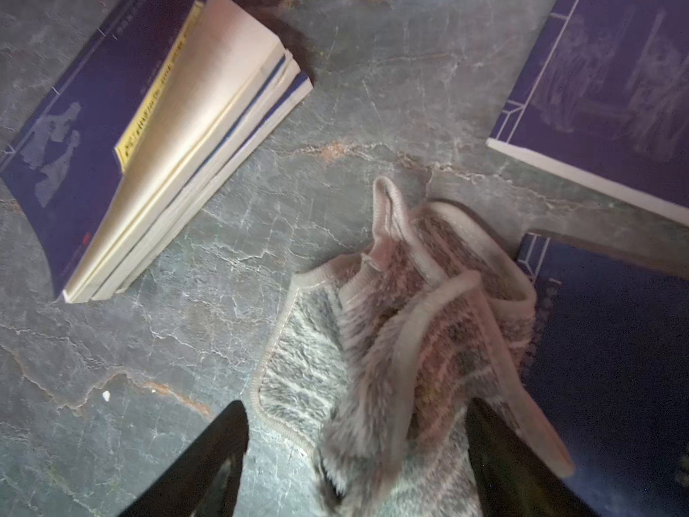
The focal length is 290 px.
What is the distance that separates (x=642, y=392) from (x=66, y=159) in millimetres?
341

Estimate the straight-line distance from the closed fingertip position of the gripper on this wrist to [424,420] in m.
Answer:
0.03

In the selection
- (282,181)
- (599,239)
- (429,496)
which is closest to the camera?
(429,496)

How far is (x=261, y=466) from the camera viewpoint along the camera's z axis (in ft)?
0.56

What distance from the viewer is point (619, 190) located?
132 mm

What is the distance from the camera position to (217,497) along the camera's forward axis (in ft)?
0.27

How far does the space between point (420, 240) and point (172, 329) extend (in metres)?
0.17

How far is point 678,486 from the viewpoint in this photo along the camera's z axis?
4.32 inches

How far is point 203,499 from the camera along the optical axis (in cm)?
7.5

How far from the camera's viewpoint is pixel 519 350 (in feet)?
0.42

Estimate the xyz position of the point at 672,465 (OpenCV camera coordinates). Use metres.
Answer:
(0.131, 0.077, 0.111)

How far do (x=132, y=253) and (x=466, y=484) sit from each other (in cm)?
21.8

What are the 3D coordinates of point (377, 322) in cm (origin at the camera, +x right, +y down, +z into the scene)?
(1.5, 2.6, 13.0)

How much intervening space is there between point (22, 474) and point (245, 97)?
0.29 m

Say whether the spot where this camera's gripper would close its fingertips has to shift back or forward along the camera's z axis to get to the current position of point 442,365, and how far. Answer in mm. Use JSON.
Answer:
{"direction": "forward", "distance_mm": 22}

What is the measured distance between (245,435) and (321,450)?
2.9 centimetres

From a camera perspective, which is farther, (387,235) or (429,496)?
(387,235)

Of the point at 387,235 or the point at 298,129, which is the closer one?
the point at 387,235

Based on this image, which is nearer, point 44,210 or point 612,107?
point 612,107

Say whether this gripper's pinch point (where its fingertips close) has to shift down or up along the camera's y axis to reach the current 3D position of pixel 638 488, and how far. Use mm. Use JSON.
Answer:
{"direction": "down", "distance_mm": 37}

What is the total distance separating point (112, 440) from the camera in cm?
19.7

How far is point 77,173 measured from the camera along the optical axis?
7.58 inches

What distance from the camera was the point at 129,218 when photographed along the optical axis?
0.17 m

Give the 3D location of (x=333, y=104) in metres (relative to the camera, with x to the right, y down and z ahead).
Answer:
(-0.006, -0.092, 0.186)

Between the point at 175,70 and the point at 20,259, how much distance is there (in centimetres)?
20.1

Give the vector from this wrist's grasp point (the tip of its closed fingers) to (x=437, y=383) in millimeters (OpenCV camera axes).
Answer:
(33, -3, 20)

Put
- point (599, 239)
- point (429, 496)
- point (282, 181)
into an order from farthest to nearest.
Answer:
point (282, 181)
point (599, 239)
point (429, 496)
